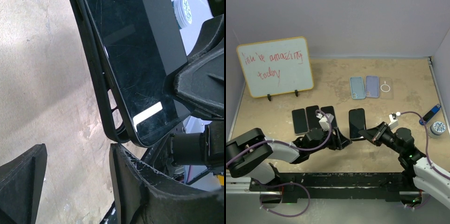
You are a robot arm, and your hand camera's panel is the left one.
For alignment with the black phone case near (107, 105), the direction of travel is right.
